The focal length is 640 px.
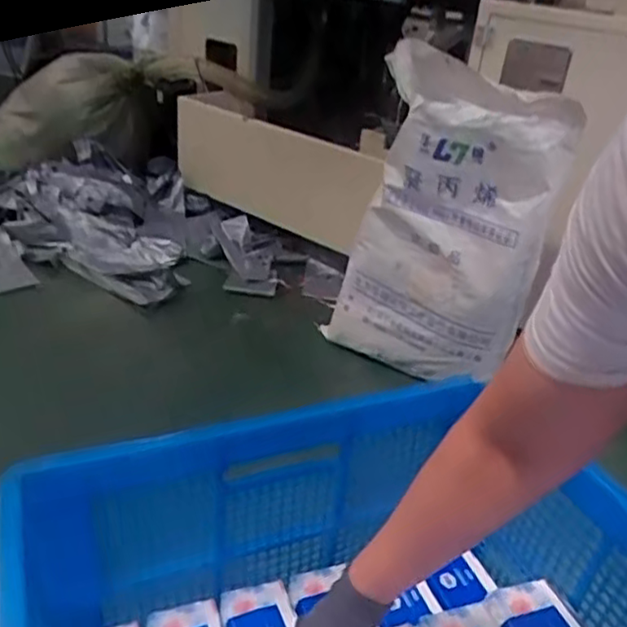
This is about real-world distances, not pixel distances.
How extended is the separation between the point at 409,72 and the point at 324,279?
0.808 metres

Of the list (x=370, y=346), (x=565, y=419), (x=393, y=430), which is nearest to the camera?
(x=565, y=419)

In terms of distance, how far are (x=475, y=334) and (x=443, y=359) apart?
11.7 centimetres

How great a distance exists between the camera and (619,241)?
1.018 feet

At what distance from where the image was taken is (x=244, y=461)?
0.688 m

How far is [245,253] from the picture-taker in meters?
2.049

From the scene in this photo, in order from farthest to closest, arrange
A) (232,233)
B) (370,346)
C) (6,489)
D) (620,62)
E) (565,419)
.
(232,233)
(370,346)
(620,62)
(6,489)
(565,419)

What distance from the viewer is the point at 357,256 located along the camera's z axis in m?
1.615

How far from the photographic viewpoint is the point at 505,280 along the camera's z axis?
55.29 inches

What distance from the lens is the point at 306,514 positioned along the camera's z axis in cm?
77.5

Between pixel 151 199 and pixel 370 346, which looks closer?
pixel 370 346

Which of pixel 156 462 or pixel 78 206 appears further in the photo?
pixel 78 206

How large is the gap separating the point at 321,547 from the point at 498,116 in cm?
84.6

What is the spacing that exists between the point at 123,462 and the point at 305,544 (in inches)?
11.20

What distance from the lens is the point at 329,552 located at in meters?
0.818

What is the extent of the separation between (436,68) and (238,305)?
898 millimetres

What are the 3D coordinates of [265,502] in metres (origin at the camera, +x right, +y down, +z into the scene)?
(-0.056, 0.217, 0.737)

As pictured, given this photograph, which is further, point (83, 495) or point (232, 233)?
point (232, 233)

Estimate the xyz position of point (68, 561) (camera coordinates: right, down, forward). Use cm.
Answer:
(-25.1, 25.4, 65.9)

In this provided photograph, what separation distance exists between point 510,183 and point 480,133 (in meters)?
0.121

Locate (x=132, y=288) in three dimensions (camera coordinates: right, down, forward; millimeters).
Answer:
(-528, -72, 1873)

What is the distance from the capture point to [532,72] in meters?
1.401

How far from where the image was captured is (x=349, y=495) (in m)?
0.794
